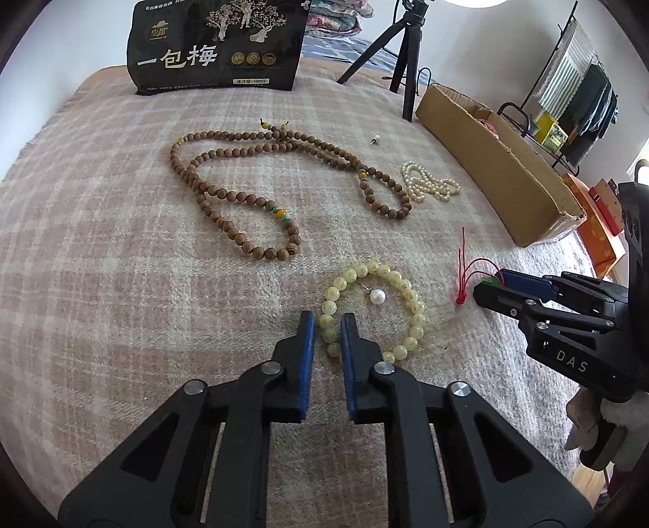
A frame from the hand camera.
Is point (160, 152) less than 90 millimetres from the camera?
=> nope
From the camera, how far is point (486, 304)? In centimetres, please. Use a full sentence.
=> Point (486, 304) is at a depth of 14.6 centimetres.
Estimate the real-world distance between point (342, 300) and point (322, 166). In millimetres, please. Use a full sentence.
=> The distance separating point (342, 300) and point (322, 166) is roughly 112 millimetres.
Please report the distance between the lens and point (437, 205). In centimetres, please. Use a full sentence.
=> Point (437, 205) is at a depth of 19.7 centimetres.
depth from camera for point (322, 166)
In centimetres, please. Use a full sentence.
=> Measured from the camera, point (322, 166) is 19.0 centimetres away.
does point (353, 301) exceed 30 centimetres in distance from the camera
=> nope
